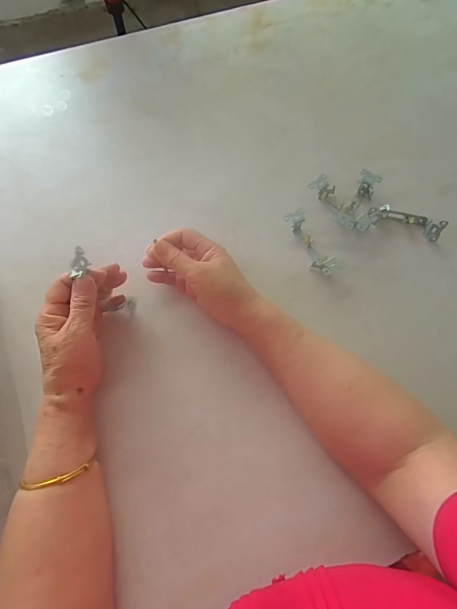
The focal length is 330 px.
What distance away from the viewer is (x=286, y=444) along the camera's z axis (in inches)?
14.54

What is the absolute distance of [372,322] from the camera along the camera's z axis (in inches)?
17.38

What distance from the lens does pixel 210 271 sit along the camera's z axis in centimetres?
36.0

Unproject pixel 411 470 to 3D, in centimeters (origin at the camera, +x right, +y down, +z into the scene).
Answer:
(16.5, 15.0, 30.0)

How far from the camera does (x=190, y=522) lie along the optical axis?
353 mm

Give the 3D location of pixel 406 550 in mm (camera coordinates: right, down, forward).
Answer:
(181, 250, 339)

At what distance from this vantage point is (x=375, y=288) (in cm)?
45.2

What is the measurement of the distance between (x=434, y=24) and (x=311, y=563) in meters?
0.909

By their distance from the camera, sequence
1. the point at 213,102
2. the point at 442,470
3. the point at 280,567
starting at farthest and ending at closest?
the point at 213,102, the point at 280,567, the point at 442,470

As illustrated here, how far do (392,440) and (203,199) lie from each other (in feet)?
1.278

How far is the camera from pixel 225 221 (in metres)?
0.486

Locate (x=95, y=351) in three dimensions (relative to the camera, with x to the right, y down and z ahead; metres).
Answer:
(-0.143, 0.051, 0.360)

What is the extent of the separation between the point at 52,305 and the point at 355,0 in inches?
31.51

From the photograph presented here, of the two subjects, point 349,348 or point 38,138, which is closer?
point 349,348

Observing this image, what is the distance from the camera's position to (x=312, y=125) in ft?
1.851

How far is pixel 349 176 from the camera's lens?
52.3cm

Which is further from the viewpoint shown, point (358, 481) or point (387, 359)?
point (387, 359)

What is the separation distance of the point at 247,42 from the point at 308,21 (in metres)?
0.129

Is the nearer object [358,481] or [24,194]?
[358,481]

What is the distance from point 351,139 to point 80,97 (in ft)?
1.517

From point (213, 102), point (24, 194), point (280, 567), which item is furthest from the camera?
point (213, 102)

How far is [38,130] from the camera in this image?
54.1cm

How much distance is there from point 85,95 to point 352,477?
69.5 centimetres
